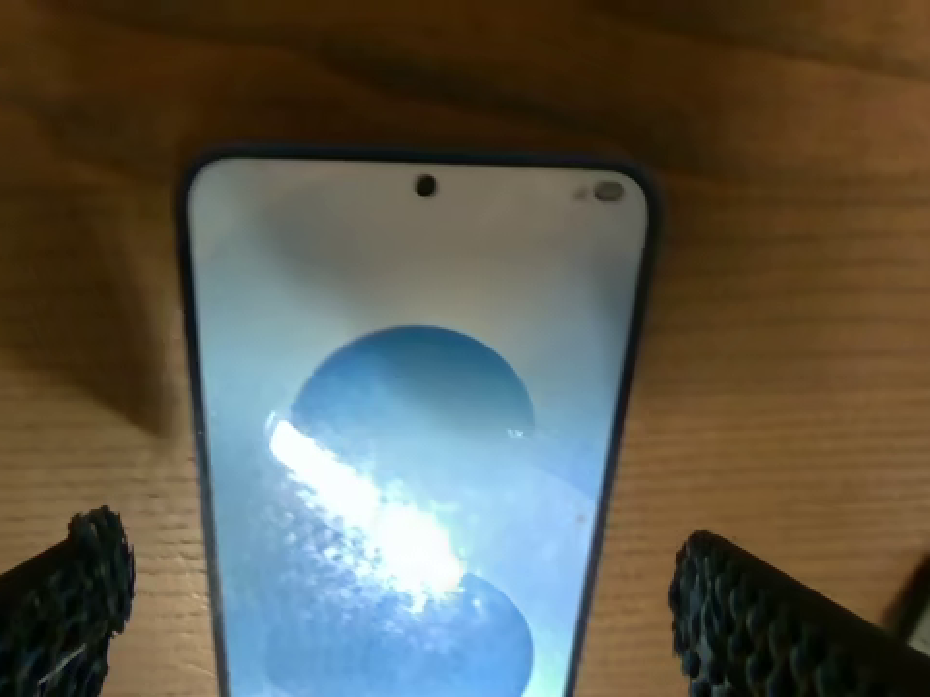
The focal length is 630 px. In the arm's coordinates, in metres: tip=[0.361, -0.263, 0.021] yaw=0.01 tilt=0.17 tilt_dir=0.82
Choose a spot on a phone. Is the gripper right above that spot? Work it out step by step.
Phone: at (417, 283)
Going straight down, the gripper lands at: (382, 494)
Gap right in the picture ≈ 0.005 m
Gap up in the picture ≈ 0.040 m
Picture right, in the arm's axes = (cos(yaw), sin(yaw)) = (cos(0.01), sin(0.01)) = (1.000, 0.010)
Picture up, in the arm's axes = (-sin(yaw), cos(yaw)) = (-0.010, 1.000)
Move = gap right × picture right + gap up × picture up = 0.005 × (1.000, 0.010) + 0.040 × (-0.010, 1.000) = (0.005, 0.040) m
Target = tip + move = (0.361, -0.263) + (0.005, 0.040) = (0.366, -0.223) m
Length of the move = √(0.005² + 0.040²) = 0.040 m
Lined up (within 0.02 m)? 0.040 ≥ 0.02, so no
